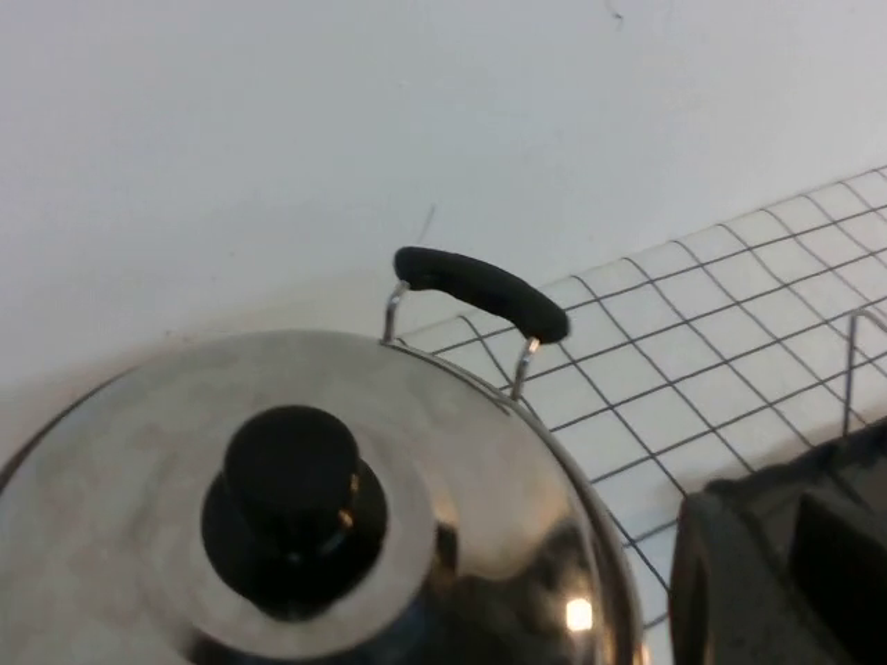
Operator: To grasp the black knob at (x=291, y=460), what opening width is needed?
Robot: 3.9 centimeters
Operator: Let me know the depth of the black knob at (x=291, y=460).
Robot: 25.8 centimeters
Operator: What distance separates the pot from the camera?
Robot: 24.7 centimeters
